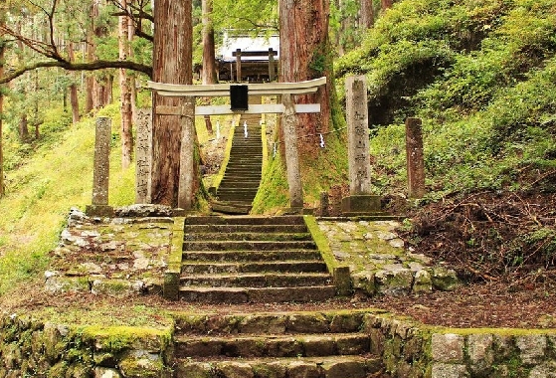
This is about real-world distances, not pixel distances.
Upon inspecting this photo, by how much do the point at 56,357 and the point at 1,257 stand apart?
8.49 metres

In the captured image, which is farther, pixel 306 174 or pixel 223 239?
pixel 306 174

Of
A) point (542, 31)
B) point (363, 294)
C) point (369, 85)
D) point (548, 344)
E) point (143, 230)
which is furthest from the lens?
point (369, 85)

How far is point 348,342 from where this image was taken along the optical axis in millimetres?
6619

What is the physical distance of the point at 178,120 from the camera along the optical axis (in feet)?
36.7

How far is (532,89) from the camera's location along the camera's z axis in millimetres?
12582

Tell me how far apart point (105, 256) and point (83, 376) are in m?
3.15

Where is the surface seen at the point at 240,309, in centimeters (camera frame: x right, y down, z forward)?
(-45, 144, 727)

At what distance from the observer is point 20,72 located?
10.8 meters

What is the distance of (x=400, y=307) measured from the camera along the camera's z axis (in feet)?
23.4

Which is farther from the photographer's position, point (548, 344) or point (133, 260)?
point (133, 260)

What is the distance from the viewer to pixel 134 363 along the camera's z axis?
5.27 m

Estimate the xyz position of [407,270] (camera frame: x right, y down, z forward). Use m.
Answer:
(1.71, 1.08, 8.17)

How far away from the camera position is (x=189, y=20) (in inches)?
444

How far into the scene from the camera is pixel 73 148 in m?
26.5

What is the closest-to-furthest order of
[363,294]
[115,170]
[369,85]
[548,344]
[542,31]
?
[548,344]
[363,294]
[542,31]
[369,85]
[115,170]

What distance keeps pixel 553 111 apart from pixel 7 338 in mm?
9792

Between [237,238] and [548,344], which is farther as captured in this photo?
[237,238]

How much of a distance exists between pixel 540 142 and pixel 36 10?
10.3 m

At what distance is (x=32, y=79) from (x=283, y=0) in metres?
29.0

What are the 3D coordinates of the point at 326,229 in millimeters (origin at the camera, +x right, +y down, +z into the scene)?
(747, 620, 9426)

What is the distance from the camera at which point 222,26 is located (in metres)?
19.2

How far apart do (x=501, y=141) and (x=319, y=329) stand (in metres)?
6.48
